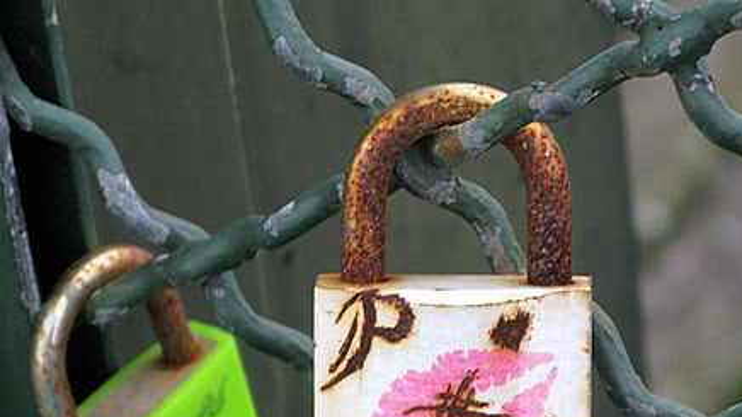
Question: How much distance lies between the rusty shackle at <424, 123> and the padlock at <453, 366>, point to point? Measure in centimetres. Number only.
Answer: 3.4

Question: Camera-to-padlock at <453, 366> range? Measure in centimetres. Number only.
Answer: 24.7

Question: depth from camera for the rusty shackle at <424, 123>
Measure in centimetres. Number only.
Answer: 24.4

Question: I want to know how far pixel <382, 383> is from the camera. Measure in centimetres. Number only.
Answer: 24.8

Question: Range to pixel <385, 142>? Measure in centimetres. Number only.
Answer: 24.5

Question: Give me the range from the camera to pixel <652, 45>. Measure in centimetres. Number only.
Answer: 24.3

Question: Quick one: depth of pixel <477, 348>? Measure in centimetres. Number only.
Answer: 24.7

